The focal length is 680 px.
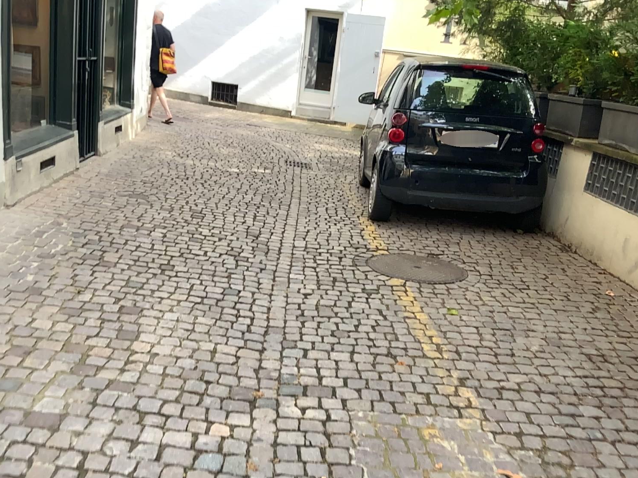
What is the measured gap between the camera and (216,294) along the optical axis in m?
4.04

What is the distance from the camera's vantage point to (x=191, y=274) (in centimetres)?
431

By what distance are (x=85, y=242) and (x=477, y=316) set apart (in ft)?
8.61

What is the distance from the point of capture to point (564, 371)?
3.47m

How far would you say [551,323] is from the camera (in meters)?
4.16

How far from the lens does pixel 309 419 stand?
2761 mm

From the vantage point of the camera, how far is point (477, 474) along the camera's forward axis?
249cm

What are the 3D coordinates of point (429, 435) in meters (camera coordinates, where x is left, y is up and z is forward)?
(-0.44, -0.78, 2.73)

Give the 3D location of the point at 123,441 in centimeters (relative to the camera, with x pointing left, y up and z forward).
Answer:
(70, -73, 241)

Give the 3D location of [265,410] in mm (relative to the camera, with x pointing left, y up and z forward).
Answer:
(222, -703, 2794)

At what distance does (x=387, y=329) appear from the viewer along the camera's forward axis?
381 centimetres

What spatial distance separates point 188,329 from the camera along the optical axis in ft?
11.4

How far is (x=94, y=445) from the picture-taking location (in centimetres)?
236
